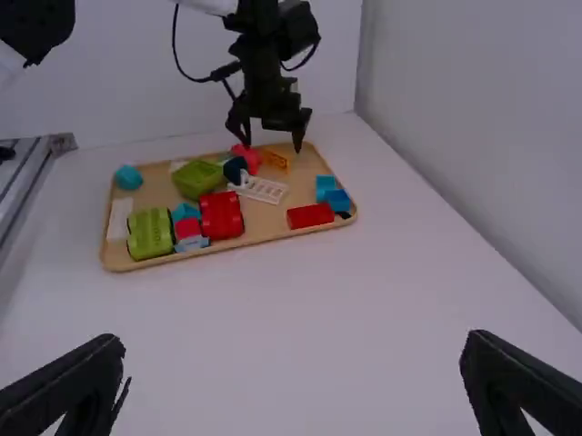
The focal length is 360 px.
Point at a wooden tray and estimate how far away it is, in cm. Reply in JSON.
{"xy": [265, 220], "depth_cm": 54.3}
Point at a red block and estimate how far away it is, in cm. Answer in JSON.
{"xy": [312, 215], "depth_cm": 52.6}
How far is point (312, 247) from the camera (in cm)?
50.3
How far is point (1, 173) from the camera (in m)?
0.604
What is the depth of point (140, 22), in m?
0.640
